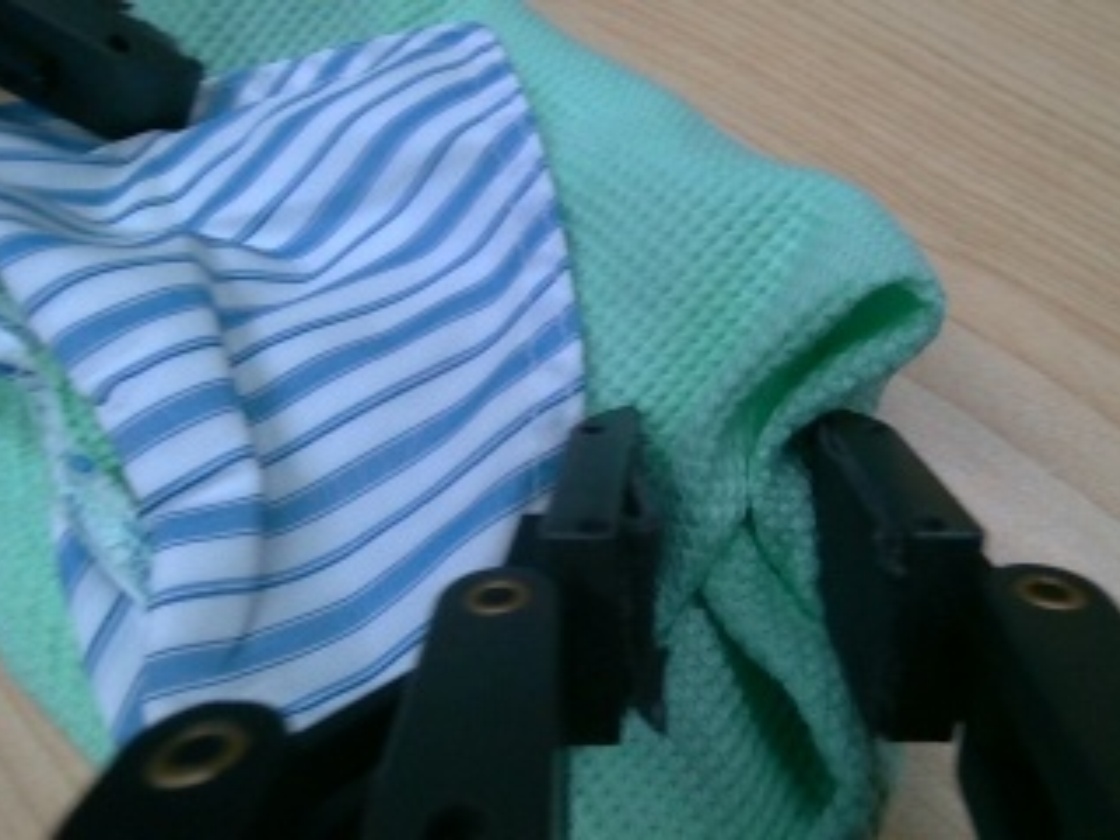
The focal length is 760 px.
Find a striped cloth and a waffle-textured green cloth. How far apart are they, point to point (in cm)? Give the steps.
Striped cloth: pixel (271, 330), depth ≈ 9.8 cm
Waffle-textured green cloth: pixel (691, 264), depth ≈ 9.3 cm
Gap across the image ≈ 5.5 cm
Depth gap = 9.8 - 9.3 = 0.5 cm
Distance = sqrt(gap across the image^2 + depth gap^2) = sqrt(5.5^2 + 0.5^2) = 5.5 cm
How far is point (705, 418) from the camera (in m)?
0.088
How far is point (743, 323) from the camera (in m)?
0.089
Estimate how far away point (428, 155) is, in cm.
11.2
